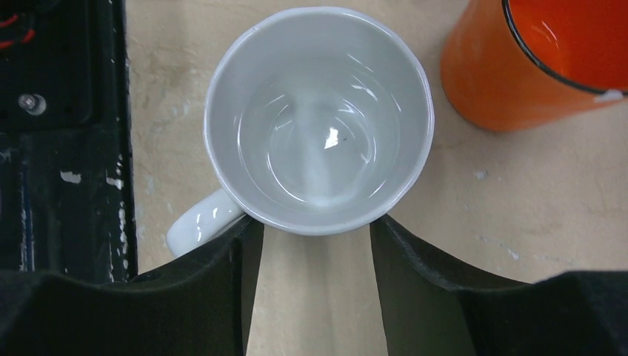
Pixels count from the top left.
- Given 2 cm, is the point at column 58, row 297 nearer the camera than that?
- nope
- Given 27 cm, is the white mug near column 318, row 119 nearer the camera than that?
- yep
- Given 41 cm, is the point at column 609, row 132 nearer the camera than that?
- yep
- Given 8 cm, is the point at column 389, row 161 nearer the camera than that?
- nope
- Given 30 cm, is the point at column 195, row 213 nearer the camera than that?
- yep
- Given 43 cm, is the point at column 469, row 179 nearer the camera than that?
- yep
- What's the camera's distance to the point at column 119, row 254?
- 20.5 cm
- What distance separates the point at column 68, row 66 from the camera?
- 20.6 cm
